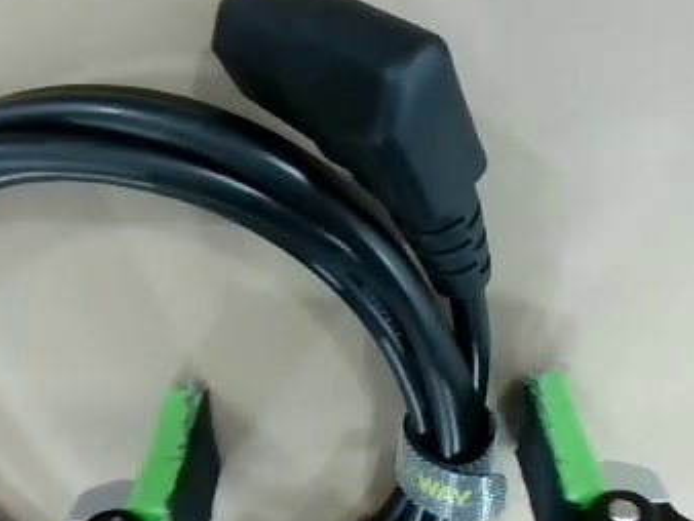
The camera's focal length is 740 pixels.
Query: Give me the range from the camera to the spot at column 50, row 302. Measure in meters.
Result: Approximately 0.140m.
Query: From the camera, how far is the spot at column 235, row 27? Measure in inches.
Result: 4.1in, roughly.
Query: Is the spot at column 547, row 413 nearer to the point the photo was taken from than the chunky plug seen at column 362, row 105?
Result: No
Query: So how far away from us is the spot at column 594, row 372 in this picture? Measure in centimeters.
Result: Approximately 14.8cm.
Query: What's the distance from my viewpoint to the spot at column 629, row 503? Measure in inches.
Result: Depth: 4.1in.
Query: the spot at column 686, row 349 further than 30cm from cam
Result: No
